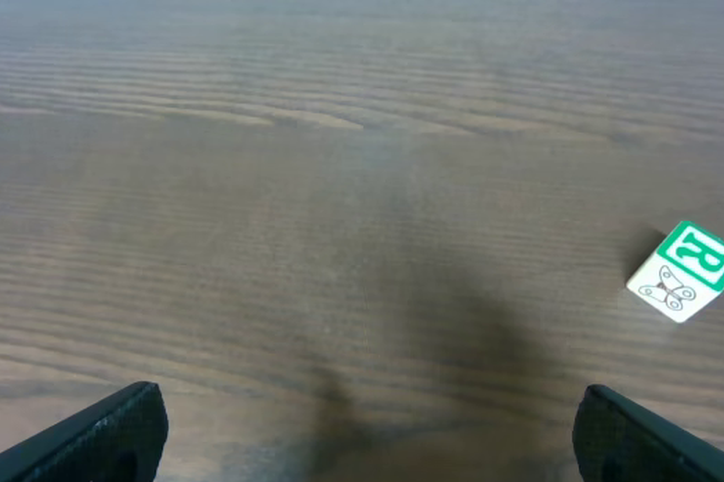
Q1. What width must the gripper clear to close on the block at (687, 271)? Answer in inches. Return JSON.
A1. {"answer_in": 1.6}

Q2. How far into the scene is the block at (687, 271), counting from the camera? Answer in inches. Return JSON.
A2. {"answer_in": 7.7}

